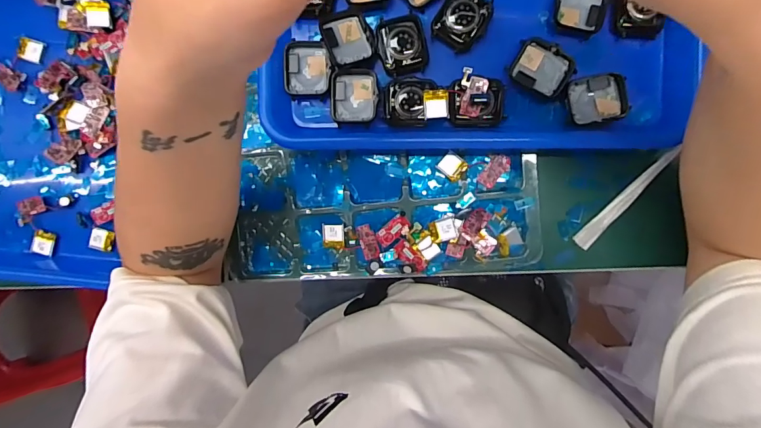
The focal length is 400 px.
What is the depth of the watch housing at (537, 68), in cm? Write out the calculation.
Edge pixels: (521, 47), (572, 76)
Actual size ≈ 4.5 cm
Size in the image = √((572 - 521)² + (76 - 47)²) = 59 px
Distance = focal length × actual size / size in the image = 400 × 4.5 / 59 = 30.5 cm
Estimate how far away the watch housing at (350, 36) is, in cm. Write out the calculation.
Edge pixels: (339, 12), (358, 63)
Actual size ≈ 4.2 cm
Size in the image = √((358 - 339)² + (63 - 12)²) = 54 px
Distance = focal length × actual size / size in the image = 400 × 4.2 / 54 = 31.1 cm
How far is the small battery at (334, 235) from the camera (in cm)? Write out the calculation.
Edge pixels: (333, 224), (333, 248)
Actual size ≈ 2.0 cm
Size in the image = 248 - 224 = 24 px
Distance = focal length × actual size / size in the image = 400 × 2.0 / 24 = 33.3 cm
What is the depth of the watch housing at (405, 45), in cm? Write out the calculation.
Edge pixels: (394, 18), (407, 74)
Actual size ≈ 4.4 cm
Size in the image = √((407 - 394)² + (74 - 18)²) = 57 px
Distance = focal length × actual size / size in the image = 400 × 4.4 / 57 = 30.9 cm
